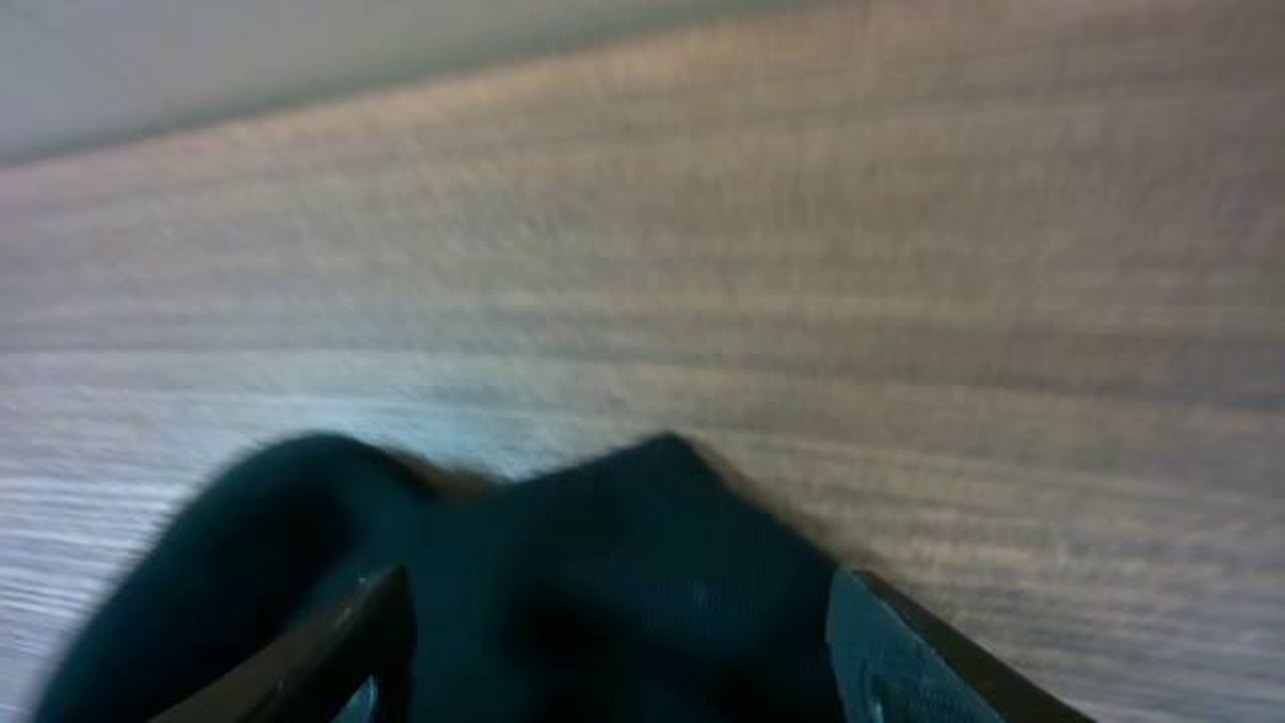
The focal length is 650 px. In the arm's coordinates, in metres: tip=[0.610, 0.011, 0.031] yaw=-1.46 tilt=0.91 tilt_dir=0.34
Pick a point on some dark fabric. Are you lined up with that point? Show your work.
Dark fabric: at (623, 599)
Going straight down, the gripper lands at: (678, 614)
Error right in the image ~ -0.011 m
Error up in the image ~ 0.003 m
Image right, in the arm's axes = (cos(yaw), sin(yaw)) = (cos(-1.46), sin(-1.46)) = (0.111, -0.994)
Image up, in the arm's axes = (-sin(yaw), cos(yaw)) = (0.994, 0.111)
Move = error right * image right + error up * image up = -0.011 * (0.111, -0.994) + 0.003 * (0.994, 0.111) = (0.002, 0.011) m
Goal = tip + move = (0.610, 0.011) + (0.002, 0.011) = (0.612, 0.022) m
Distance to move = sqrt(0.002**2 + 0.011**2) = 0.011 m
Lined up (within 0.02 m)? 0.011 < 0.02, so yes
